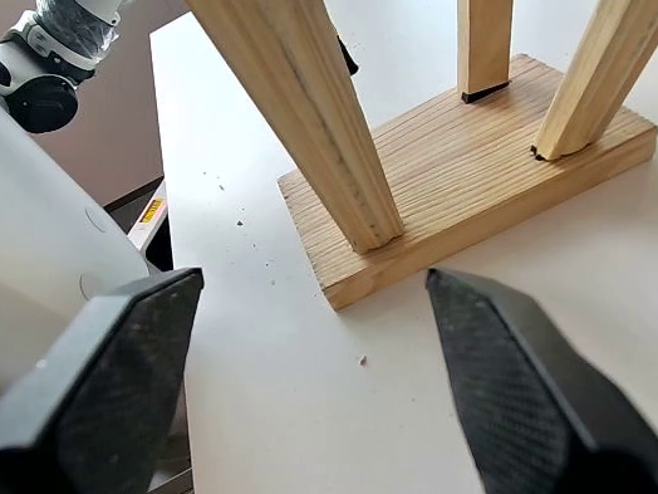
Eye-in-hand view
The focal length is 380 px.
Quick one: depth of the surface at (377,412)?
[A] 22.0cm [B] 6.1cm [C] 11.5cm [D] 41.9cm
A
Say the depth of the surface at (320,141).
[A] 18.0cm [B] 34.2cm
A
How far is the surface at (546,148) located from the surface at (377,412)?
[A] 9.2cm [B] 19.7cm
B
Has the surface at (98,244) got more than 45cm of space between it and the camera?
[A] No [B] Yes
A
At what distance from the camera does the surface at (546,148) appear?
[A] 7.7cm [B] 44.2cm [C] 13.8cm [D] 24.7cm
D
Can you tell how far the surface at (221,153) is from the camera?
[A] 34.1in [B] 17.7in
B
